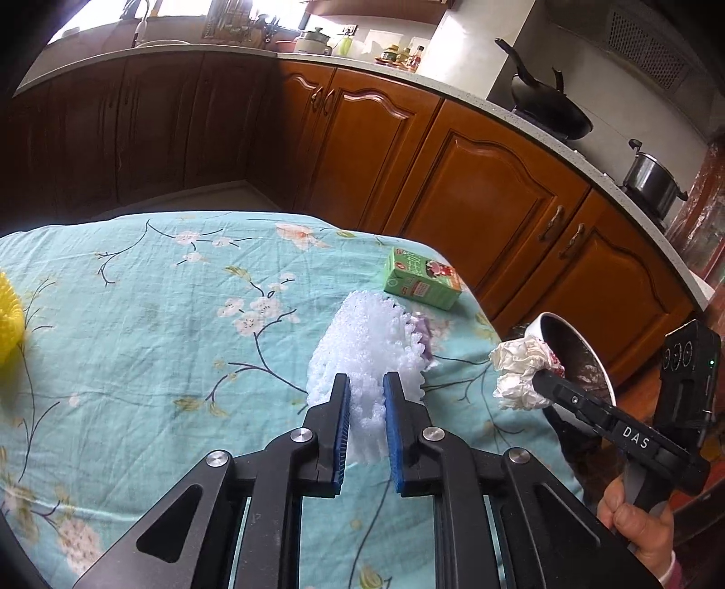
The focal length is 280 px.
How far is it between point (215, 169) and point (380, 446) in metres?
1.310

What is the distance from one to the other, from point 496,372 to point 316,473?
10.80 inches

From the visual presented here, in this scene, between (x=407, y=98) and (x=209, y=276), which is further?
(x=407, y=98)

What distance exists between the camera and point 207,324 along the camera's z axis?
210 mm

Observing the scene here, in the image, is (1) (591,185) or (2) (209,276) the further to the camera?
(1) (591,185)

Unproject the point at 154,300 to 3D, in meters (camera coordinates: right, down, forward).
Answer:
(-0.188, 0.001, 0.202)

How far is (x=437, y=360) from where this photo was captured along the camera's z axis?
0.273 m

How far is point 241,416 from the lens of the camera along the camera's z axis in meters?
0.171

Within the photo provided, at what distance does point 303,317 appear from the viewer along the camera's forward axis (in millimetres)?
254

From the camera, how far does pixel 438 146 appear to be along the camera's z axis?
0.653m

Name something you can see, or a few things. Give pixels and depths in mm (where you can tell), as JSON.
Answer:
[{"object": "white foam fruit net", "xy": [367, 345]}, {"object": "steel pot", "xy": [648, 177]}, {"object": "floral tablecloth", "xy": [159, 340], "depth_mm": 181}, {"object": "wok", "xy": [553, 113], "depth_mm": 557}]

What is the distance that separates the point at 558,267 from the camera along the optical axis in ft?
1.849

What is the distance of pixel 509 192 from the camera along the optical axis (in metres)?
0.587

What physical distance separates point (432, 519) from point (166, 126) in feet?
4.258

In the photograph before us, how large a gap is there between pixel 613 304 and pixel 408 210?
600 mm

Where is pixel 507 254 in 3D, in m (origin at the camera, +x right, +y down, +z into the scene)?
(0.341, -0.110, 0.636)

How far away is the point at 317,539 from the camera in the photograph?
127mm

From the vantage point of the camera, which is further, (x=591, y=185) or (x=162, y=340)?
(x=591, y=185)
